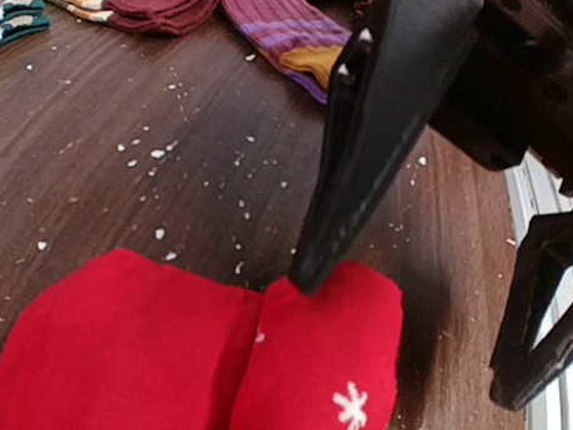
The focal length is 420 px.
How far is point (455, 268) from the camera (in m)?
0.186
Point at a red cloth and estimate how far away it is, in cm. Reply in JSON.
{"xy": [319, 343], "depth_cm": 9.7}
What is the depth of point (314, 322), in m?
0.102
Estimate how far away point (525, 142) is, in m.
0.127
